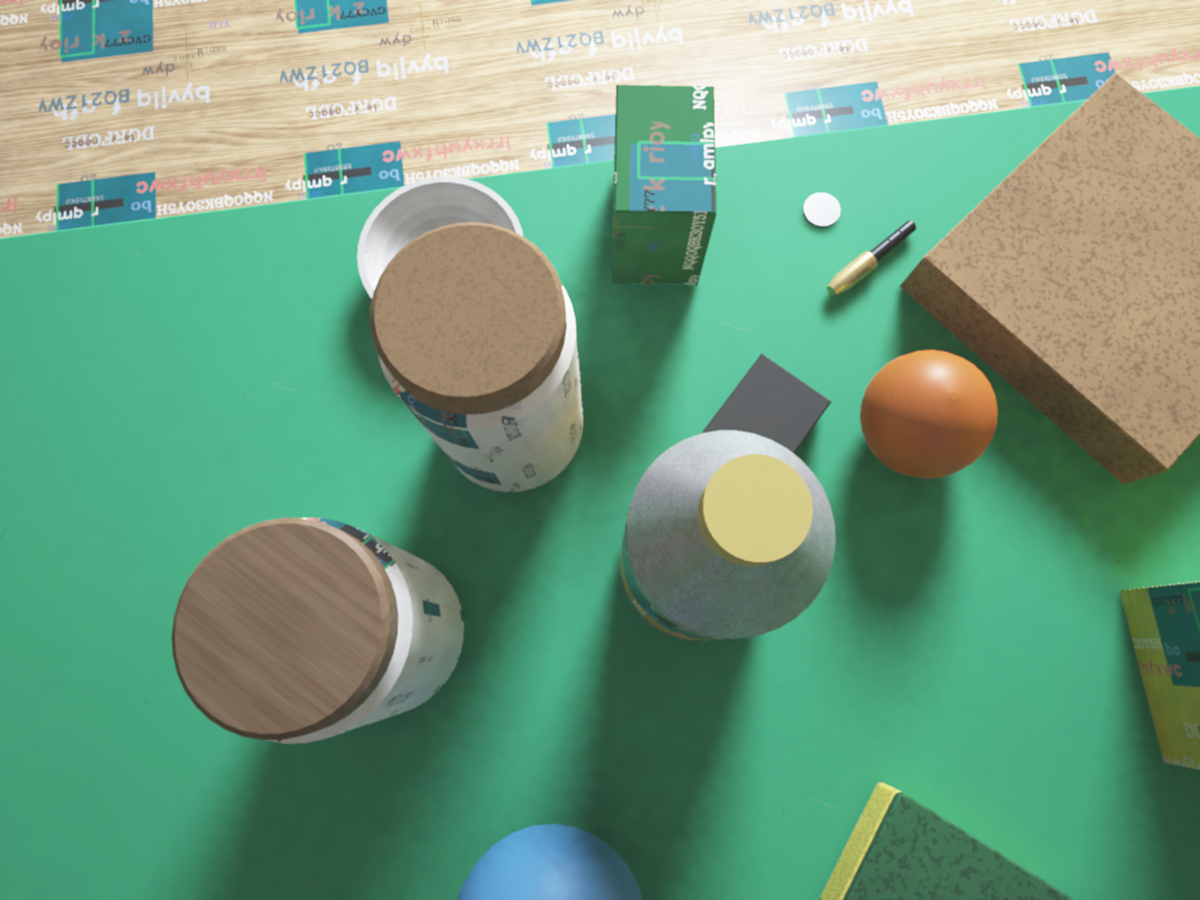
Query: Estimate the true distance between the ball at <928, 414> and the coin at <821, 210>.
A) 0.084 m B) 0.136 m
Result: B
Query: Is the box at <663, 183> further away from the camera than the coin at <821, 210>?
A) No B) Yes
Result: A
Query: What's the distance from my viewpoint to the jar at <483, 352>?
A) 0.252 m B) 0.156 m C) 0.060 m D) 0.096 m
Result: A
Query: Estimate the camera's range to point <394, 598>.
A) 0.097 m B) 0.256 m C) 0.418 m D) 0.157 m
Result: B
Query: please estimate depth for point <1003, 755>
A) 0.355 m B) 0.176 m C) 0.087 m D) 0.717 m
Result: A
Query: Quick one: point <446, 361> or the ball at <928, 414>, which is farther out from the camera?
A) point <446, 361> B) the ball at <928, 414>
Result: B
